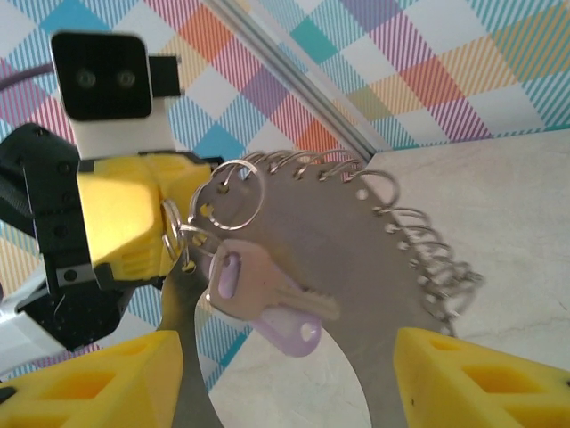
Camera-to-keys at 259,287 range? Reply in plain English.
Maybe 4.8 inches.

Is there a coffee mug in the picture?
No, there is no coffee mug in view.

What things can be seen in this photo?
A key, a lilac piece, metal rings, a curved grey plate, yellow and black robot parts, a patterned backdrop and a pale surface

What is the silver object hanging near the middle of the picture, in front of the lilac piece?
A metal key

